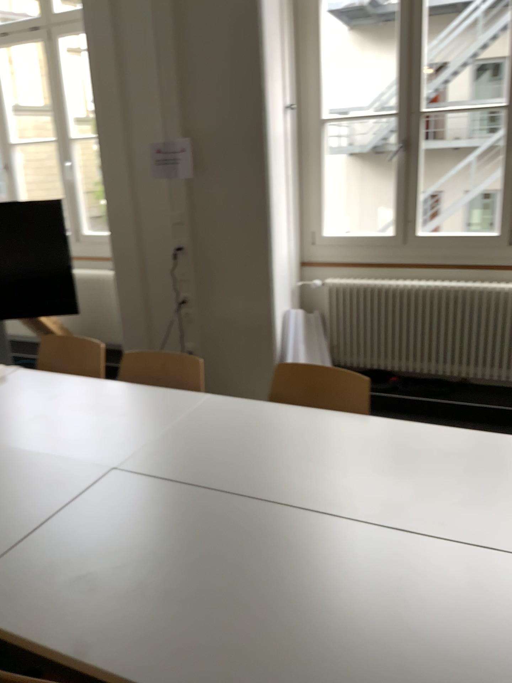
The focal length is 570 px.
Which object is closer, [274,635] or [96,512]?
[274,635]

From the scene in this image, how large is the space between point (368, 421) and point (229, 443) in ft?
1.56

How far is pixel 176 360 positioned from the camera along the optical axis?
8.23ft

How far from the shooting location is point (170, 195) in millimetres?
3602

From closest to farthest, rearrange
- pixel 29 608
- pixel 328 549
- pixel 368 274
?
pixel 29 608
pixel 328 549
pixel 368 274

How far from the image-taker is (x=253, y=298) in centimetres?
364

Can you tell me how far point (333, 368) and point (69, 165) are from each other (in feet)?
10.3

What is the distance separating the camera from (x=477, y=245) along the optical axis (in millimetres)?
3584

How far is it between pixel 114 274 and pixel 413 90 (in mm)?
2249

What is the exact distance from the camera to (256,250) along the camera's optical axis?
3.55m

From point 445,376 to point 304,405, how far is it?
1.83 m

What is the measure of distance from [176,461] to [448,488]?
2.58ft

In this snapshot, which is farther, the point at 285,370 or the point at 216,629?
the point at 285,370

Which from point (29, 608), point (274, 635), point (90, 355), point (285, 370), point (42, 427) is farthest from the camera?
point (90, 355)

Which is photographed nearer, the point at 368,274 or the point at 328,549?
the point at 328,549

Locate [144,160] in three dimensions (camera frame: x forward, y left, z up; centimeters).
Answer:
(362, 70, 110)

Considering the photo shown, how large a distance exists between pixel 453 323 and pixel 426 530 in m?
2.46

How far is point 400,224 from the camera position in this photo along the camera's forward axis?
3.73 metres

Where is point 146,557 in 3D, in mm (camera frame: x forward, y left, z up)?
(1323, 249, -515)

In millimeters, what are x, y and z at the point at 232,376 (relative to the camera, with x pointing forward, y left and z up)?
(3805, 152, -280)

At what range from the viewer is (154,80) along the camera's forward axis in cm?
341

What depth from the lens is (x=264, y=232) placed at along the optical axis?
11.6ft

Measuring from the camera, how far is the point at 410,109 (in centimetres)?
345
